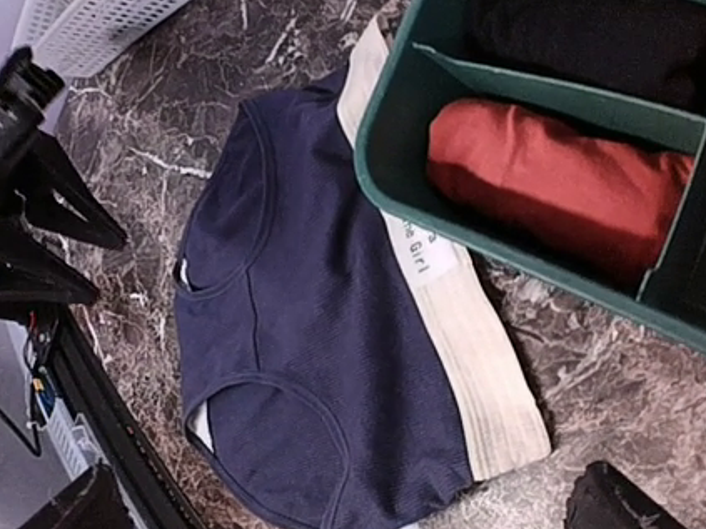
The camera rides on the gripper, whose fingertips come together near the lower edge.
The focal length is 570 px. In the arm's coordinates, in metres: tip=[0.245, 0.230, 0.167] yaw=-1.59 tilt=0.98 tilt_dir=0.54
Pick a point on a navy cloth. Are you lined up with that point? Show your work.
Navy cloth: pixel (311, 357)
Spot straight below the gripper: (586, 460)
Error right in the image: about -0.145 m
Error up in the image: about 0.057 m
Image right, in the arm's axes = (cos(yaw), sin(yaw)) = (cos(-1.59), sin(-1.59)) = (-0.019, -1.000)
Image up, in the arm's axes = (-sin(yaw), cos(yaw)) = (1.000, -0.019)
Move = error right * image right + error up * image up = -0.145 * (-0.019, -1.000) + 0.057 * (1.000, -0.019) = (0.060, 0.144) m
Target = tip + move = (0.245, 0.230) + (0.060, 0.144) = (0.305, 0.374) m
Distance to move = sqrt(0.060^2 + 0.144^2) = 0.156 m
Lined up (within 0.02 m)? 0.156 >= 0.02, so no
